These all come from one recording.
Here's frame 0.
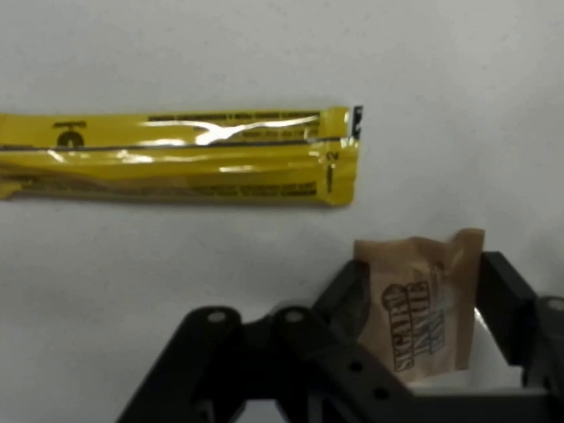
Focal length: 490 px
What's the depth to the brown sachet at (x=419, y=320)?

15.5 cm

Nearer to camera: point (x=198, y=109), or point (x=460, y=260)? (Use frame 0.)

point (x=198, y=109)

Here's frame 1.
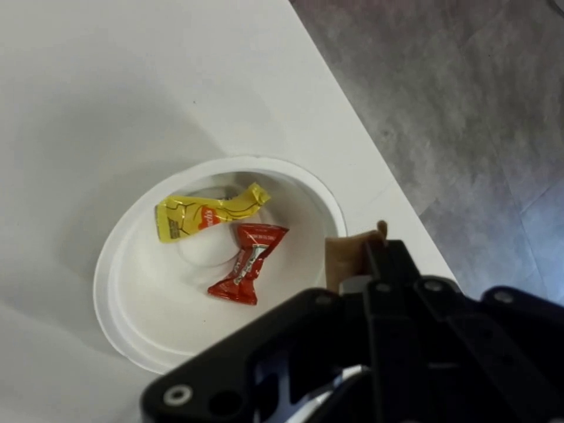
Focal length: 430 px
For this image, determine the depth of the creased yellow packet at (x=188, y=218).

27.4 cm

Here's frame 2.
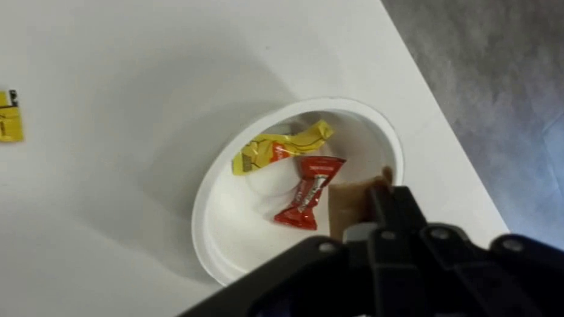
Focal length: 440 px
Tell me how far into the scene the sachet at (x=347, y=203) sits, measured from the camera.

16.8 cm

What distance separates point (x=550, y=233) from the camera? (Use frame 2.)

231.6 cm

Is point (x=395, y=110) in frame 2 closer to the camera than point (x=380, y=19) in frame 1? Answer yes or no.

yes

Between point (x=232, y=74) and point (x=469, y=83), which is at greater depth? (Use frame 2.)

point (x=469, y=83)

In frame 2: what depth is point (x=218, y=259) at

30.3 cm

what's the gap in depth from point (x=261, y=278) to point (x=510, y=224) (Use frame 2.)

202.3 cm

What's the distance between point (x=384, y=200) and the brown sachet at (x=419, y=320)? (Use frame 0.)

4.2 cm

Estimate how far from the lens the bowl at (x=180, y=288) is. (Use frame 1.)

30.3 cm

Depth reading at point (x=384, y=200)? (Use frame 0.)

15.0 cm

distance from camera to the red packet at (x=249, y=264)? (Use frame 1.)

30.0 cm

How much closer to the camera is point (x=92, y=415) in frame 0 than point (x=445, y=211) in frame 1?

153.3 cm

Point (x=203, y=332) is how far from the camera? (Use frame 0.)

11.5 cm

